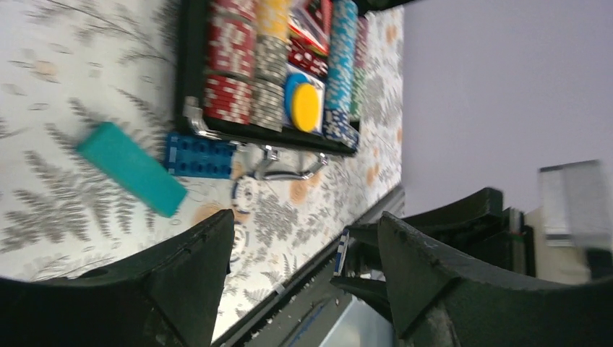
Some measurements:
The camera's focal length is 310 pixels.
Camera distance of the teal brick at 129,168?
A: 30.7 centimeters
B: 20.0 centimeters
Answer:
B
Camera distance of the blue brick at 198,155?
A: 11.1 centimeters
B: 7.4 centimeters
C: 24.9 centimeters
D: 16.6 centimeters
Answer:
C
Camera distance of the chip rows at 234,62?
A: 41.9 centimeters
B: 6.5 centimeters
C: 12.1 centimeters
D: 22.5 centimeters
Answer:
D
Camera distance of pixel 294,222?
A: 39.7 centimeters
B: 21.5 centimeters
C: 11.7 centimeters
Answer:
A
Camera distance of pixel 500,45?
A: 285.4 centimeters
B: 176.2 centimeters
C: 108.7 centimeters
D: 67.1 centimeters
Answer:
D
